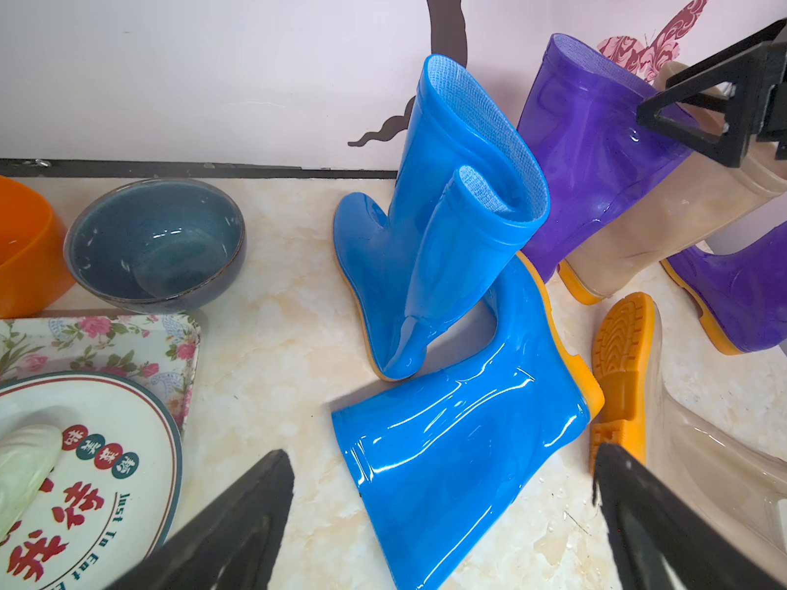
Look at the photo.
Q1. how far r the fingers from the floral tray at 92,337
1: 15.6 inches 2: 32.3 inches 3: 7.5 inches 4: 3.6 inches
A1. 1

Q2. What depth would a depth sensor at the camera report for the grey-blue bowl at 158,245?
1: 56.4 inches 2: 6.9 inches 3: 14.0 inches 4: 28.1 inches
A2. 3

Q3. The printed plate at 92,485: nearer than 7 inches to the end effector's fingertips?
1: No 2: Yes
A3. 1

Q4. Lateral offset, tool tip to the grey-blue bowl at 158,245?
1: left: 11.9 inches 2: right: 11.9 inches
A4. 1

